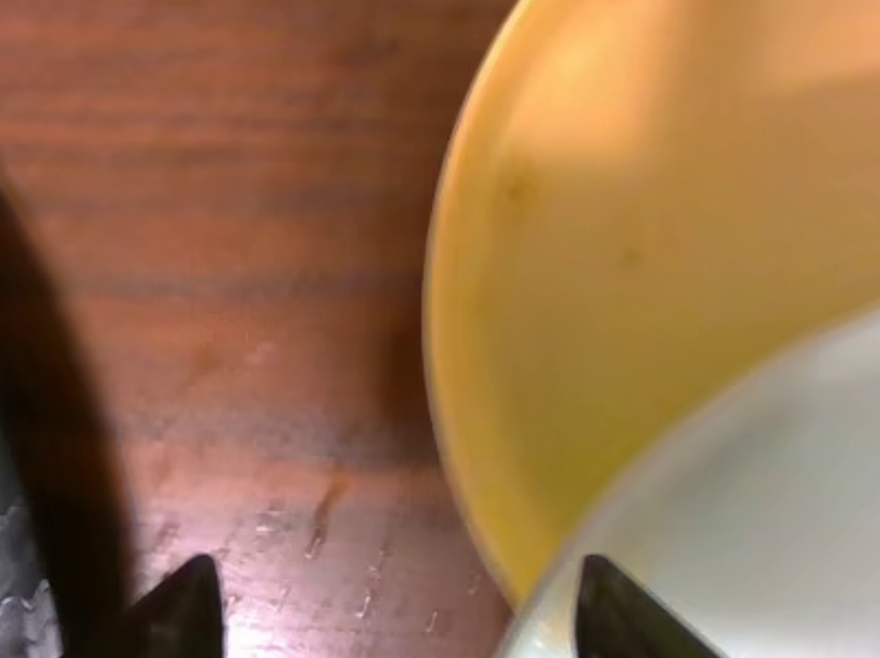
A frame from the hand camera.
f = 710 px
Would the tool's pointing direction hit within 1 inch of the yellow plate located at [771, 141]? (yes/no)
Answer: no
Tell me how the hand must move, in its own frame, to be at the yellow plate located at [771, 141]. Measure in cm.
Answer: right 7.8 centimetres / up 5.1 centimetres / forward 8.1 centimetres
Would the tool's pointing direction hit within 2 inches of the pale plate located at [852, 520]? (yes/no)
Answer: no
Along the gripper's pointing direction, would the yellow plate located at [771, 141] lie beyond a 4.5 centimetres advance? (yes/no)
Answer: yes
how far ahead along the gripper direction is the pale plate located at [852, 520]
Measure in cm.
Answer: 4.4 centimetres
